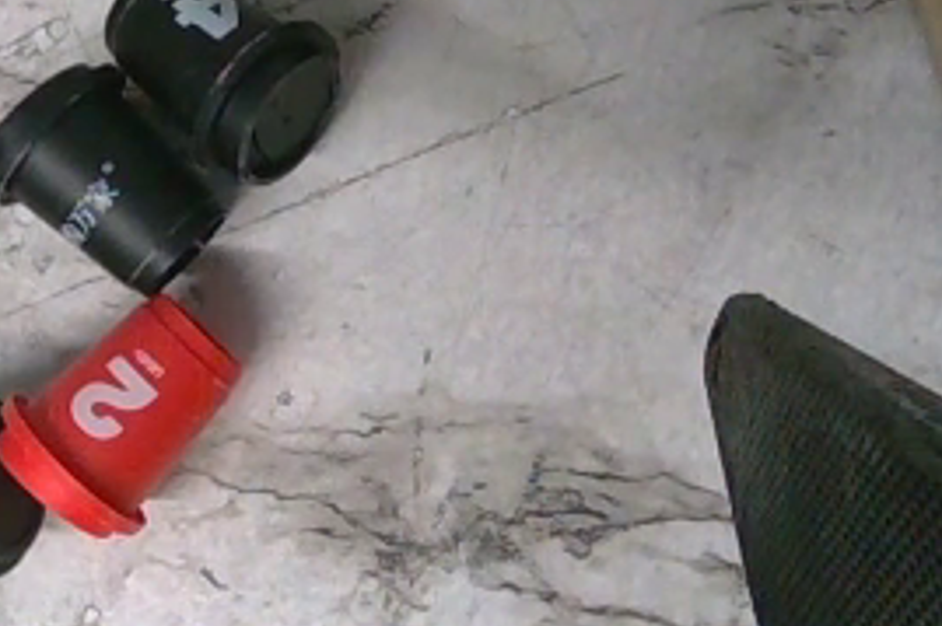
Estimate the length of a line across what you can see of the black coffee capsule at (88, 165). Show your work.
Physical size ≈ 4.5 cm
Endpoints: (24, 101), (187, 264)
Apparent size = √((187 − 24)² + (264 − 101)²) = 231 px
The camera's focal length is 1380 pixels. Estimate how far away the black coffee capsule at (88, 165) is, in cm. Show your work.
Depth = focal length × physical size / apparent size = 1380 × 4.5 / 231 = 26.9 cm
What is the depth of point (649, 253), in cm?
26.8
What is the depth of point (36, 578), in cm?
29.1
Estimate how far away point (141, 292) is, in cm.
27.5
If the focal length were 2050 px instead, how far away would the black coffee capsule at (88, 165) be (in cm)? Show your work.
Depth = focal length × physical size / apparent size = 2050 × 4.5 / 231 = 39.9 cm
